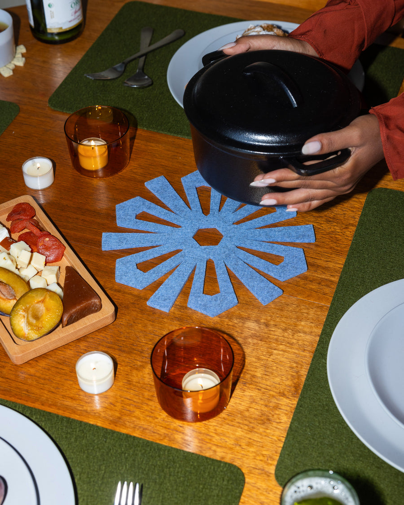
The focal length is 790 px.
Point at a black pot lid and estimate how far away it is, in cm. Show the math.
Position in the image: (270, 101)
Endpoints: (183, 103), (359, 97)
Apparent span = sqrt((359 - 183)^2 + (103 - 97)^2) = 176 px
Real span ≈ 17.8 cm
Depth = focal length * real span / apparent span = 790 * 17.8 / 176 = 79.9 cm
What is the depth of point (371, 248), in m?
0.93
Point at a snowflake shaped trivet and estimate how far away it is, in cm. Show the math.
Position in the image: (205, 253)
Endpoints: (103, 236), (305, 259)
Apparent span = sqrt((305 - 103)^2 + (259 - 236)^2) = 203 px
Real span ≈ 23.4 cm
Depth = focal length * real span / apparent span = 790 * 23.4 / 203 = 91.1 cm
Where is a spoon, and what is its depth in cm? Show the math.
Position in the image: (140, 73)
Endpoints: (137, 87), (148, 26)
Apparent span = sqrt((148 - 137)^2 + (87 - 26)^2) = 62 px
Real span ≈ 8.7 cm
Depth = focal length * real span / apparent span = 790 * 8.7 / 62 = 110.9 cm
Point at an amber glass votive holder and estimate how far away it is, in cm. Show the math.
Position in the image: (193, 373)
Endpoints: (192, 327), (193, 421)
Apparent span = sqrt((193 - 192)^2 + (421 - 327)^2) = 94 px
Real span ≈ 9.6 cm
Depth = focal length * real span / apparent span = 790 * 9.6 / 94 = 80.7 cm
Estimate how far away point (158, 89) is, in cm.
110.5
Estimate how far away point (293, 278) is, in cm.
89.3
